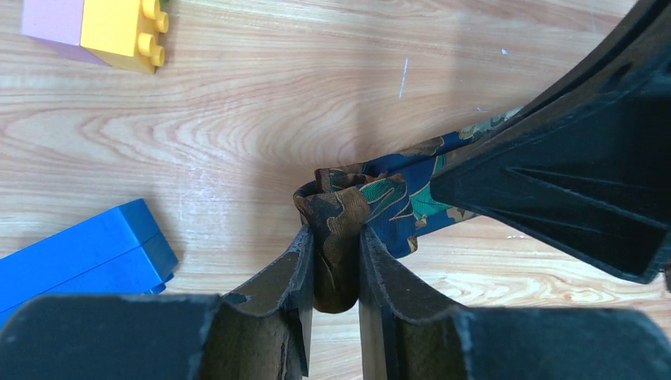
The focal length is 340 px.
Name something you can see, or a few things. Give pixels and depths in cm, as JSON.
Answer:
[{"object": "yellow-and-pink block", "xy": [94, 30], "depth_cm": 13.5}, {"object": "blue block", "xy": [79, 254], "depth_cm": 14.1}]

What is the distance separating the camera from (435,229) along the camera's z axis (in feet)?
0.669

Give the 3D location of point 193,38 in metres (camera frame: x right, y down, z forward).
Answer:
(-0.075, -0.079, 0.172)

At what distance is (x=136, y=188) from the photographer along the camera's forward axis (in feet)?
0.567

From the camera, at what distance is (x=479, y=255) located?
224 millimetres

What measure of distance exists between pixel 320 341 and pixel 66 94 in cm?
18.6

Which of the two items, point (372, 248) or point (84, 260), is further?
point (84, 260)

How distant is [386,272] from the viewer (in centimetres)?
9.3

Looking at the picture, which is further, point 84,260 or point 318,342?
point 318,342

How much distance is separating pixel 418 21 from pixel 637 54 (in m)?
0.135

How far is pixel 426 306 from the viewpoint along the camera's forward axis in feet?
0.228

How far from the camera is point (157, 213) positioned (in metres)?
0.176

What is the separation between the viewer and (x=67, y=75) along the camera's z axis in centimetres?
16.1

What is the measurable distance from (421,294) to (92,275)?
14.0cm

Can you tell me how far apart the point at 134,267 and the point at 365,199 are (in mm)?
104

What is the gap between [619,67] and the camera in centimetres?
8.9

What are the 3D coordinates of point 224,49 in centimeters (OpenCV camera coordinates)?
(-6.1, -7.4, 17.6)

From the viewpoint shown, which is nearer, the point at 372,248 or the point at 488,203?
the point at 372,248
